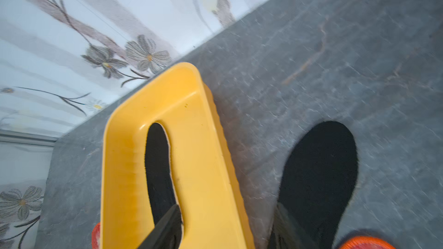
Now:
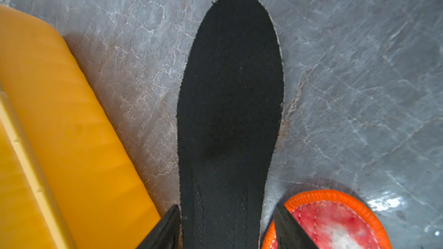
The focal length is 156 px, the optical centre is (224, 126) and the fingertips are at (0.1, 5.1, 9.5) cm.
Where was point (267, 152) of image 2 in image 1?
[341, 205]
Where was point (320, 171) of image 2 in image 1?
[373, 227]
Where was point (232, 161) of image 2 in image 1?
[316, 204]
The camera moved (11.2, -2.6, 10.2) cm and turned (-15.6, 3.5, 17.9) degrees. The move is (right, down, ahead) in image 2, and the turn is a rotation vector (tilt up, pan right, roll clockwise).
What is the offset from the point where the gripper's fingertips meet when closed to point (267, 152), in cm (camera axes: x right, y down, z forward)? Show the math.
In image 1: (341, 205)
Lens distortion: small
Without the rotation = (341, 205) rotated by (15.6, -3.5, -17.9) degrees = (331, 122)
Disparity in x = 331 - 267 = 64 px
Pixels from centre = 331 - 224 = 107 px
Depth = (focal length × move right - pixels from centre × move ahead) / disparity = (156 × 11.2 - 107 × 10.2) / 64 = (1747.2 - 1091.4) / 64 = 655.8 / 64 = 10.2 cm
Right of the camera = (x - centre x) × depth / focal length = (267 - 224) × 10.2 / 156 = 2.8 cm
Down from the camera = (y - centre y) × depth / focal length = (152 - 126) × 10.2 / 156 = 1.7 cm
From the fingertips = (right, down, depth) - fingertips = (2.8, 1.7, 10.2) - (0.1, 5.1, 9.5) = (2.7, -3.4, 0.7) cm
Would closing now pinch that exact spot? no
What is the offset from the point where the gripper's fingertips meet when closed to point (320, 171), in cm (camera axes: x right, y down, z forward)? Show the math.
In image 1: (373, 227)
Lens distortion: small, but non-square pixels can throw off triangulation
Estimated depth ≈ 9.9 cm
Right of the camera ≈ 6.1 cm
Down from the camera ≈ 2.7 cm
From the fingertips = (right, down, depth) - fingertips = (6.1, 2.7, 9.9) - (0.1, 5.1, 9.5) = (6.0, -2.4, 0.4) cm
Would closing now pinch that exact spot? no
